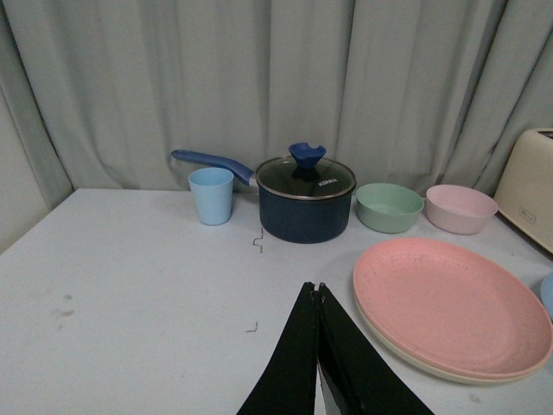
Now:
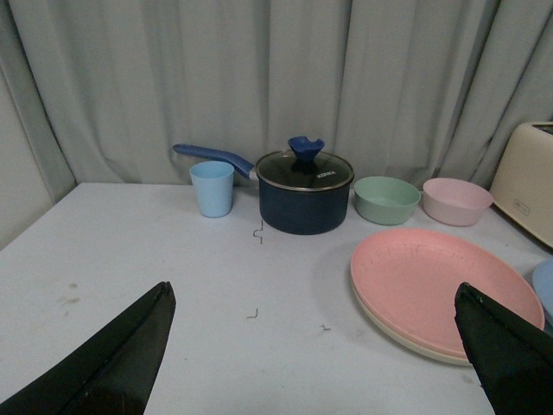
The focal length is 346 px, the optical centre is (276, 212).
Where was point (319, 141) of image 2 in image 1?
[320, 147]
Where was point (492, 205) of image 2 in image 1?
[497, 213]
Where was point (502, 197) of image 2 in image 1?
[507, 205]
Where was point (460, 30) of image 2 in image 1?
[464, 35]
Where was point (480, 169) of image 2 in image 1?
[485, 176]
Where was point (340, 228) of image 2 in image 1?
[341, 237]
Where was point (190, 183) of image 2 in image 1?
[189, 190]
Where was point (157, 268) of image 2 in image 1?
[154, 279]
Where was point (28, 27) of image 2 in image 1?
[24, 31]
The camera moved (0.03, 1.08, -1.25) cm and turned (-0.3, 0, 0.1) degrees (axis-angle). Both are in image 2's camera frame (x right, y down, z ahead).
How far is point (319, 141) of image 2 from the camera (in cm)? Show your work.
In image 1: (320, 147)
Lens distortion: small
Without the rotation = (320, 147) rotated by (0.3, 0, -0.1) degrees = (320, 145)
Disparity in y = 145 - 141 = 4 px, too small to triangulate
Depth by eye ≈ 58.9 cm
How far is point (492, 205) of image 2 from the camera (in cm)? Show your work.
In image 1: (497, 213)
Lens distortion: small
Without the rotation = (497, 213) rotated by (0.3, 0, -0.1) degrees = (497, 211)
Disparity in y = 211 - 205 = 6 px, too small to triangulate
Depth by eye ≈ 68.8 cm
